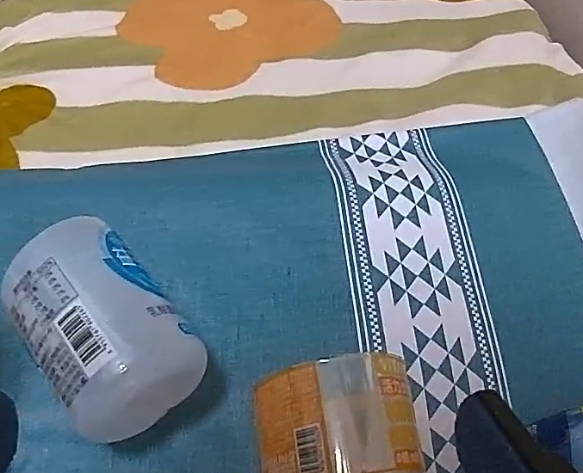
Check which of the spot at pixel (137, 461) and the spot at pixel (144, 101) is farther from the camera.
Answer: spot at pixel (144, 101)
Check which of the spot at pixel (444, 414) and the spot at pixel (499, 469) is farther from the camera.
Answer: spot at pixel (444, 414)
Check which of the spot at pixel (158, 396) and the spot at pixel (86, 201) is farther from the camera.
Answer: spot at pixel (86, 201)
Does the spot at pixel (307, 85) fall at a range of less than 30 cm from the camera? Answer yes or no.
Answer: no
